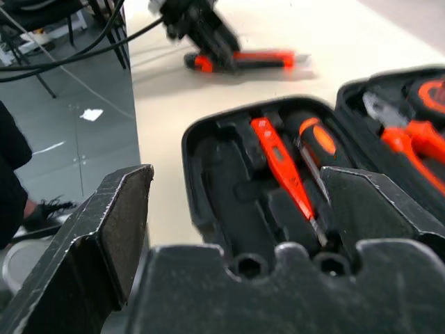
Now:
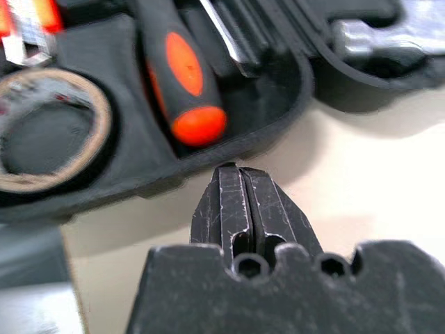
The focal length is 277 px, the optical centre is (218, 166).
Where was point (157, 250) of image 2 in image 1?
on the gripper
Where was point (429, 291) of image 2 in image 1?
on the gripper
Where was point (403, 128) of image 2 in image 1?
out of view
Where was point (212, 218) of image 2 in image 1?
on the gripper
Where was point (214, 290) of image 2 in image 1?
on the gripper
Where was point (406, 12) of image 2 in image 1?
out of view
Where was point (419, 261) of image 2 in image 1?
on the gripper
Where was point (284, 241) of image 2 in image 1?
on the gripper
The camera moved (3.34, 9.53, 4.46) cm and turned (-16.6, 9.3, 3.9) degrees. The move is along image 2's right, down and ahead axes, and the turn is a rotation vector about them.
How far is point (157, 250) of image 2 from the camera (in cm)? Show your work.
Match in image 1: it moves with the camera, so can't triangulate
Estimated depth ≈ 5.1 cm
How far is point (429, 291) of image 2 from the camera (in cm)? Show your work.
Match in image 1: it moves with the camera, so can't triangulate
Estimated depth ≈ 4.1 cm
